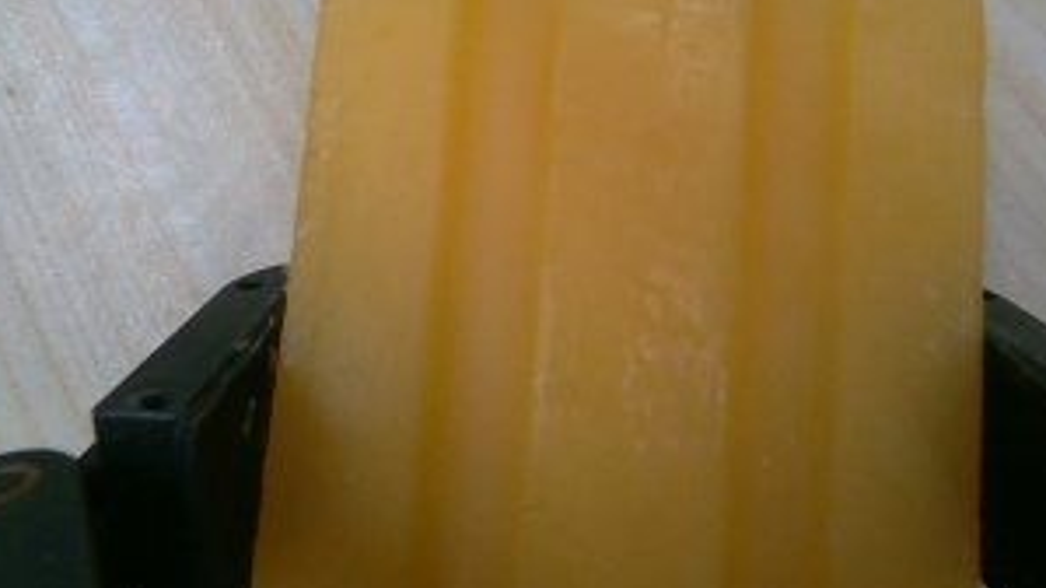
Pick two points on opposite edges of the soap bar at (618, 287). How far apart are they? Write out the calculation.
Real size: about 6.8 cm
Edges: (292, 284), (978, 291)
Size in the image = sqrt((978 - 292)^2 + (291 - 284)^2) = 686 px
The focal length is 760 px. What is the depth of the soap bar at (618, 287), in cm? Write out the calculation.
Distance from the camera = focal length * real size / size in the image = 760 * 6.8 / 686 = 7.5 cm
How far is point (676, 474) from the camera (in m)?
0.072
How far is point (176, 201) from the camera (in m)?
0.108
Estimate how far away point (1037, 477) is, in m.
0.069
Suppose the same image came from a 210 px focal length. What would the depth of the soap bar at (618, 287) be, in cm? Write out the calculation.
Distance from the camera = focal length * real size / size in the image = 210 * 6.8 / 686 = 2.1 cm
